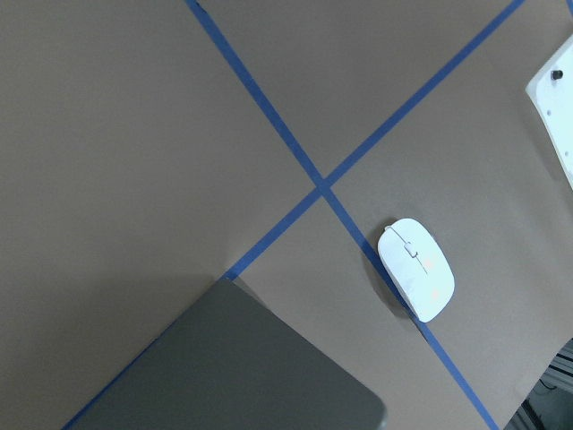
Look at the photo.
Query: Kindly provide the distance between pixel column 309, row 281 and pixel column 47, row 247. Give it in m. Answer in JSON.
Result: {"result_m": 0.209}
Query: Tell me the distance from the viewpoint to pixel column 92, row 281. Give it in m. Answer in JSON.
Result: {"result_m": 0.299}
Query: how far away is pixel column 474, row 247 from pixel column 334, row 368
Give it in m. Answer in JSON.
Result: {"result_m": 0.333}
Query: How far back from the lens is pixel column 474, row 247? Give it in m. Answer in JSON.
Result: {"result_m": 0.457}
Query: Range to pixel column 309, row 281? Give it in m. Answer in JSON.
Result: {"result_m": 0.375}
